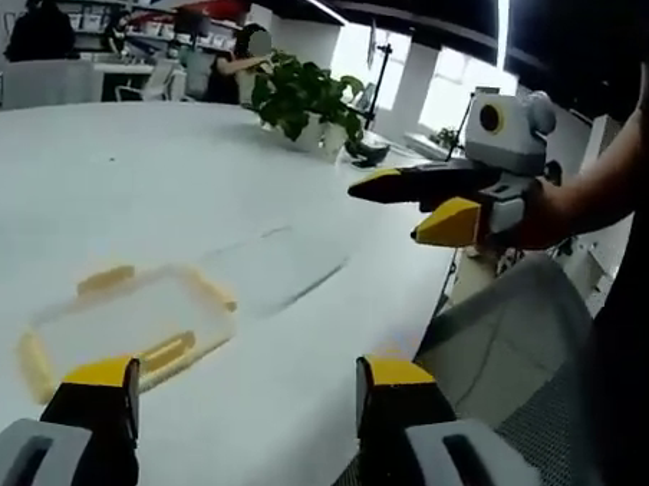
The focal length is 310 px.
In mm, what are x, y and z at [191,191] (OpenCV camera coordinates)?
(-218, -84, 463)

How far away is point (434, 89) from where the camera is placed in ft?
16.814

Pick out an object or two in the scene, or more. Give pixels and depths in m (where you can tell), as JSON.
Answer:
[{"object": "potted plant", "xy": [307, 99], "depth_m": 0.790}, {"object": "grey mesh chair", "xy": [516, 344]}, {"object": "white table", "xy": [71, 185], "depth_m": 0.341}, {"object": "low clear plastic food container", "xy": [132, 324]}]

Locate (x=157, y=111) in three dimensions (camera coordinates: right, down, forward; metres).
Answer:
(-0.564, -0.457, 0.862)

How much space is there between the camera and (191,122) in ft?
2.768

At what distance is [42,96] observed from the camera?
2.405 feet

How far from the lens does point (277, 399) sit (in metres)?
0.224

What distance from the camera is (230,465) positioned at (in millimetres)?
161

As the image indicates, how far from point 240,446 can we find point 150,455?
6.4cm

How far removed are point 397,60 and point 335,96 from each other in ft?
18.619

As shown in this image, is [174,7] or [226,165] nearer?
[226,165]

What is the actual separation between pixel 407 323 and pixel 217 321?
0.768ft

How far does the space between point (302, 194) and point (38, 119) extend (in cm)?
77.9

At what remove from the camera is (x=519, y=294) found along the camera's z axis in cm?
32.2

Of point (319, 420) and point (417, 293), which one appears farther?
point (417, 293)

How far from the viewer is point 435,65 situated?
4.952 metres

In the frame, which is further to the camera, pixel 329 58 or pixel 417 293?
pixel 329 58

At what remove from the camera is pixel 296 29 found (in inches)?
220.84
